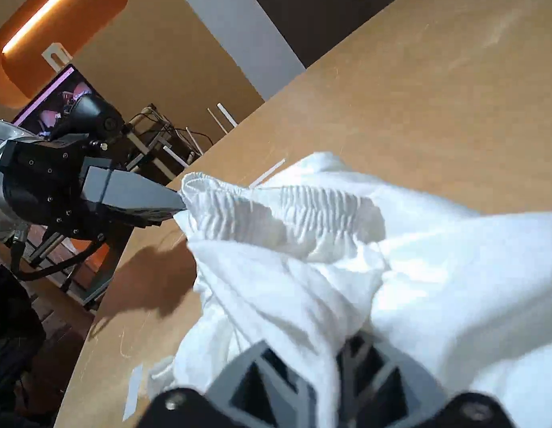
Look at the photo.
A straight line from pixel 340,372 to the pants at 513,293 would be 4.9 centimeters long.
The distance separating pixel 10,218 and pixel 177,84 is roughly 180.0 centimeters.
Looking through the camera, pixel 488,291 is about 9.7 centimeters away.
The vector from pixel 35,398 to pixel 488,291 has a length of 190.4 centimeters.
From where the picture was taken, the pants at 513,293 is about 9.2 centimeters away.
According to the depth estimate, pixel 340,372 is 9.0 centimeters from the camera.
